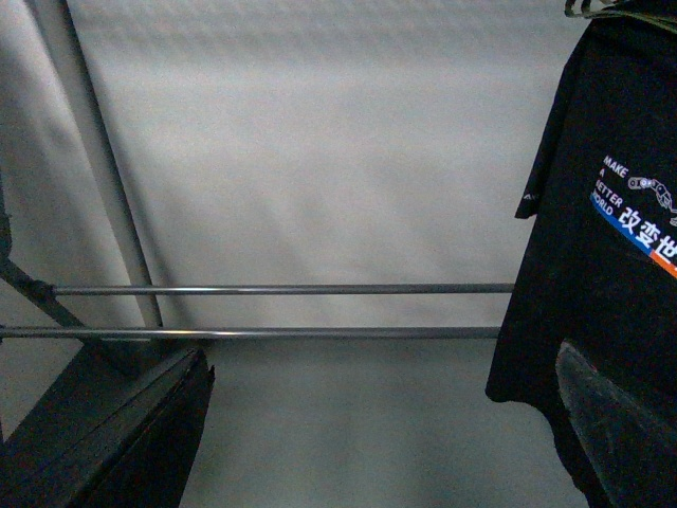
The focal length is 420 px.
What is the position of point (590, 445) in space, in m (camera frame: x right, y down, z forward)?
(0.053, 0.039, 0.088)

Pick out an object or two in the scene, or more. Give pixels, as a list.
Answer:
- shirt (599,318)

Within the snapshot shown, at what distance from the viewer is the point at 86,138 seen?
3.885 feet

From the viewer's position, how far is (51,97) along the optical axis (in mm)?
1110

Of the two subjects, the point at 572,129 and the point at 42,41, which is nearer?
the point at 572,129

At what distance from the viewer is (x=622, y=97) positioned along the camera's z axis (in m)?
0.554

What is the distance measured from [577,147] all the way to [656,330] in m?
0.277

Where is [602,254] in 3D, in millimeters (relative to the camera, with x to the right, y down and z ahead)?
(394, -7, 624)

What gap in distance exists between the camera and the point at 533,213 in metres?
0.713

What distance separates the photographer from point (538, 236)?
2.345ft

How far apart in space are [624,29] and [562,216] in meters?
0.265

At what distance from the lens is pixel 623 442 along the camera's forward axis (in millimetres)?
79

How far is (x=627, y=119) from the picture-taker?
55.0 centimetres

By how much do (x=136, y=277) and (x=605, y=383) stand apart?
1.554 meters

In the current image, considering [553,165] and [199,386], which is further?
[553,165]

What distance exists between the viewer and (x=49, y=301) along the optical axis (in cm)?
110.1

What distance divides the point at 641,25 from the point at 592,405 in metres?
0.605

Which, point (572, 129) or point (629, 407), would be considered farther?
point (572, 129)
